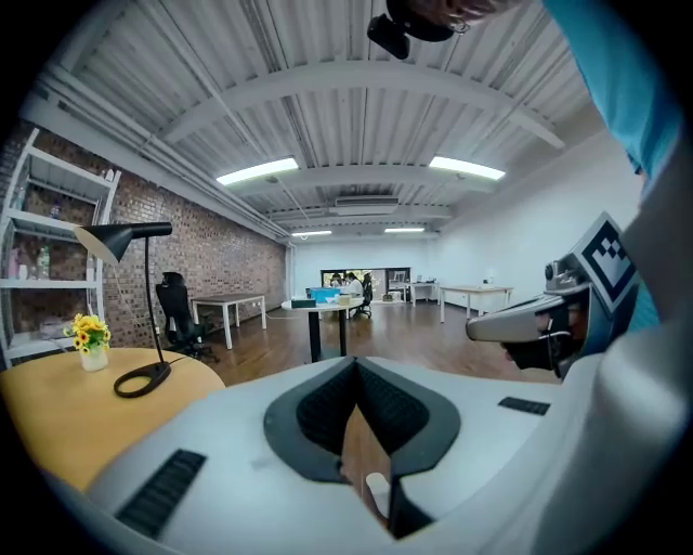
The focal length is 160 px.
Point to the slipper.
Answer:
(377, 490)

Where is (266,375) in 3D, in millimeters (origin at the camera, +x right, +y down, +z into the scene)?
(-926, 1138, 1559)

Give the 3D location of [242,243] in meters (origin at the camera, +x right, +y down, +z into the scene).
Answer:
(-2.805, -0.795, 3.814)

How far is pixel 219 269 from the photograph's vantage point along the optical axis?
297.9 centimetres

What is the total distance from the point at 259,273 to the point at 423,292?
6.146 metres

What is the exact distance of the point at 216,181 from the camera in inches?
83.93

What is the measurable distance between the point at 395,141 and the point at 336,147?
0.958 metres

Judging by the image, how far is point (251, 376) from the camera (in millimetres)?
1494

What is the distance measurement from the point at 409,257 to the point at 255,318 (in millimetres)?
5734

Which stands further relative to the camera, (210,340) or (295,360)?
(210,340)

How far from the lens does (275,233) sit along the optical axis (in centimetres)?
564.6

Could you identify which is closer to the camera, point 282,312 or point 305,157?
point 305,157

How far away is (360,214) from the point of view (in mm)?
4335

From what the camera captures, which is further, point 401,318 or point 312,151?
point 401,318

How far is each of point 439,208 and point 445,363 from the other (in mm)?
4574

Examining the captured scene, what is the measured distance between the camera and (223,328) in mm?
2997

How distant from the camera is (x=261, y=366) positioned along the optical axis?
1.739 m

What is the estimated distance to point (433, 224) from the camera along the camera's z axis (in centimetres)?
589.8
